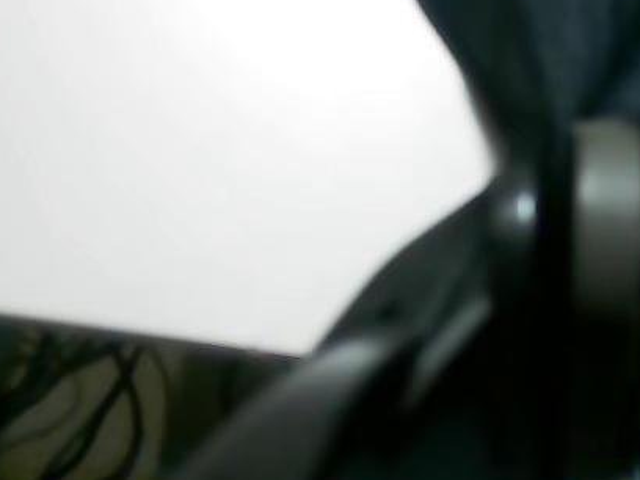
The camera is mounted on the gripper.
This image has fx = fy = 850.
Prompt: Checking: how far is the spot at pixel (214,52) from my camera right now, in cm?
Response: 12.0 cm

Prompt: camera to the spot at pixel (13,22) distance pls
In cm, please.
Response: 11.9 cm

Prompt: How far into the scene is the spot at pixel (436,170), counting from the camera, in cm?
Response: 11.8 cm

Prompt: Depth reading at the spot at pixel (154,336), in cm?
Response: 11.3 cm

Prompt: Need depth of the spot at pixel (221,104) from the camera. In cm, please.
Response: 11.9 cm

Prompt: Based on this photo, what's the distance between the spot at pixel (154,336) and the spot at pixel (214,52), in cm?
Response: 3.7 cm

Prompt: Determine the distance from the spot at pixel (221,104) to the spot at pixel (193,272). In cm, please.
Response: 2.2 cm

